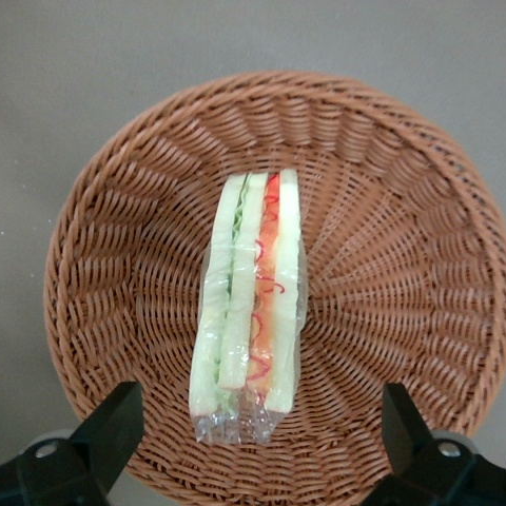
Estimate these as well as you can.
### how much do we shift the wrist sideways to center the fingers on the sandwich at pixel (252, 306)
left: 0.9cm

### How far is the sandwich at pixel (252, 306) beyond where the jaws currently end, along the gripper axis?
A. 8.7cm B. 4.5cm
B. 4.5cm

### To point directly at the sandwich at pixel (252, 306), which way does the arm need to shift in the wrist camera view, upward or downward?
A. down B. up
B. up

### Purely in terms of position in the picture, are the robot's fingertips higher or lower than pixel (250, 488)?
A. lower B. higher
B. higher

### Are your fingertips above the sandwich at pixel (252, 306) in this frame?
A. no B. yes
A. no

